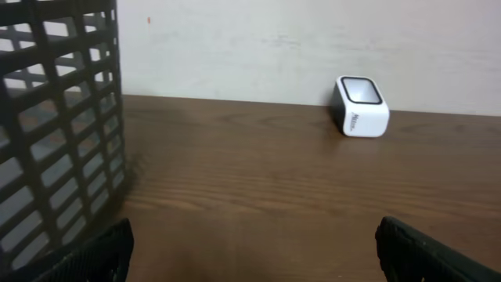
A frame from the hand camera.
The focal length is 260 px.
**How far ahead along the tool axis is the basket seen at 63,160 from the TCP? Tell me briefly.**
Close to 4.1in.

**Left or right: where is the basket seen at 63,160 relative to the jaws? Tell me briefly.**
Should be left.

